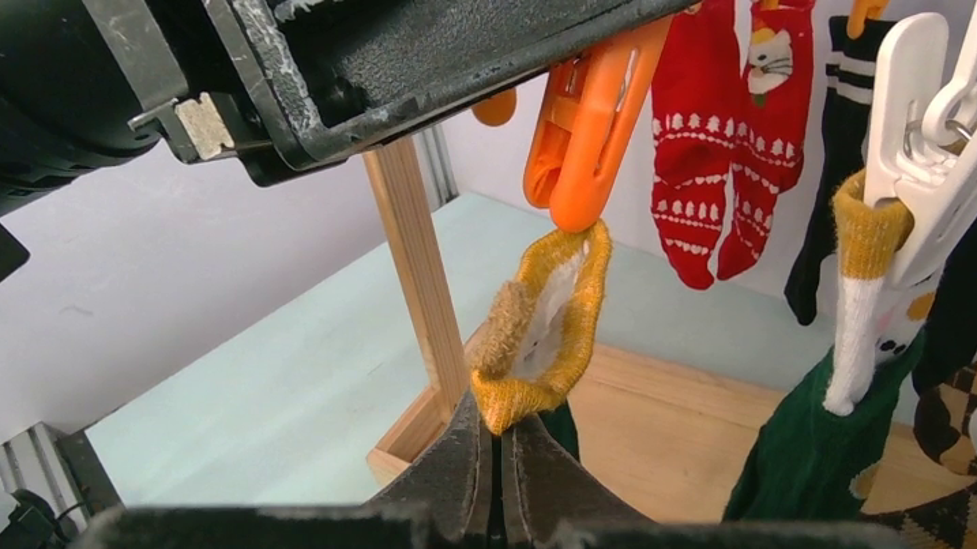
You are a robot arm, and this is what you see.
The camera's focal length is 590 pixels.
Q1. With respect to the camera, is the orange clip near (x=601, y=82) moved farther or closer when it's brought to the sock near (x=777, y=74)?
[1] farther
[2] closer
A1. [1] farther

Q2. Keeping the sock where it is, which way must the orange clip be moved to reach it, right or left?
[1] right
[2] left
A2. [1] right

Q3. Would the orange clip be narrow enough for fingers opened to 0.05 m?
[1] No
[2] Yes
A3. [2] Yes

